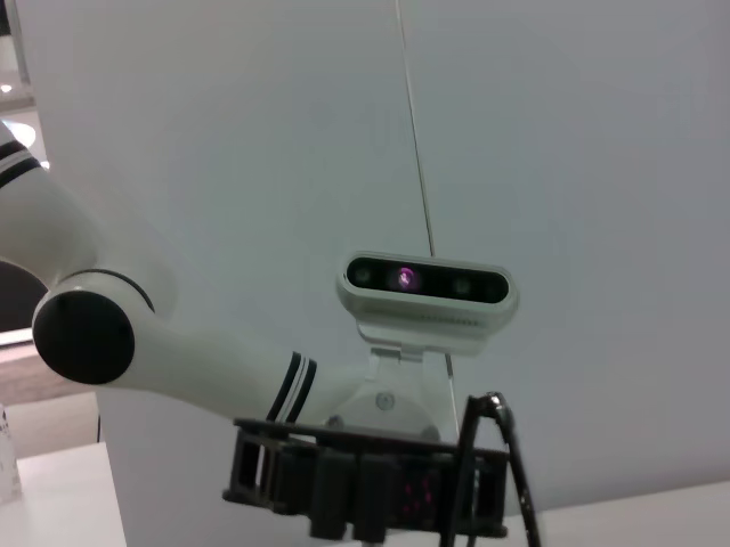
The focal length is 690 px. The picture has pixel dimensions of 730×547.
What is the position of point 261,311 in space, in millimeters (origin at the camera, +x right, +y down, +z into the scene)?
(-120, 40, 747)

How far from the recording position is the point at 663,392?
2.602ft

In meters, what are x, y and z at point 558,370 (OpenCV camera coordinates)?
(0.209, 0.108, 0.782)

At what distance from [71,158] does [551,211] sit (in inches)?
20.02

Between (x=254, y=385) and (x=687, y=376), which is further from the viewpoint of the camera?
(x=687, y=376)

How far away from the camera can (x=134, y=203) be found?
0.722m

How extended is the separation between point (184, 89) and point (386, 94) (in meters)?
0.208

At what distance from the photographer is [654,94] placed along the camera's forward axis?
751 mm

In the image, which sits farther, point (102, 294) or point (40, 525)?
point (40, 525)

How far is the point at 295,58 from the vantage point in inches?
28.19

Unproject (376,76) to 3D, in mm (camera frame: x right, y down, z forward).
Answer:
(4, -208, 726)

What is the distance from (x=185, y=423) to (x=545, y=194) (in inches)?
18.24

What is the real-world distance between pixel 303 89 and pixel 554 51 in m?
0.268

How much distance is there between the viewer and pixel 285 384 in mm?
410

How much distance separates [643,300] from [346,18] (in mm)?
446

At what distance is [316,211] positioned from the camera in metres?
0.739

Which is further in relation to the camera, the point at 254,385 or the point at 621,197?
the point at 621,197

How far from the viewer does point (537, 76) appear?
74.0 cm

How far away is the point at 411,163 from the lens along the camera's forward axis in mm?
742

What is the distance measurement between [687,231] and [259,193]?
47.2 centimetres

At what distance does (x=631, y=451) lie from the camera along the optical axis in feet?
2.622
